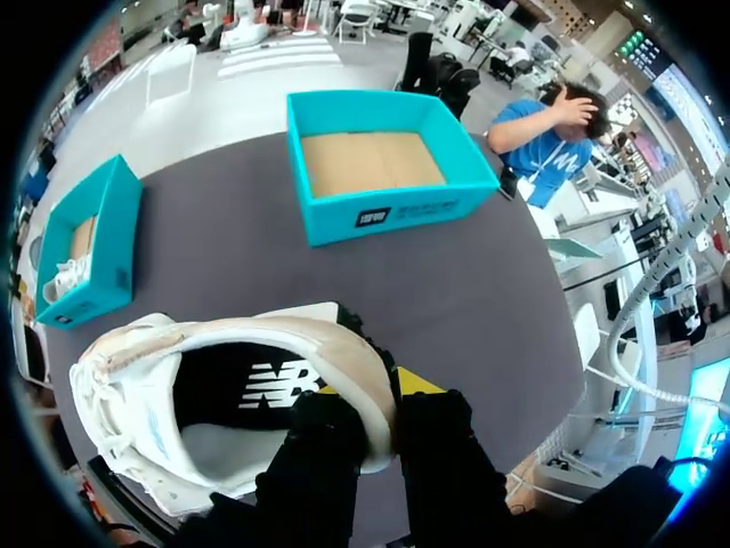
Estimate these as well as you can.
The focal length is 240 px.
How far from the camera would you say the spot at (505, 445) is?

405 millimetres

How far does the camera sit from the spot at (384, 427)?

79 millimetres

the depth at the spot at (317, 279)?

407 millimetres

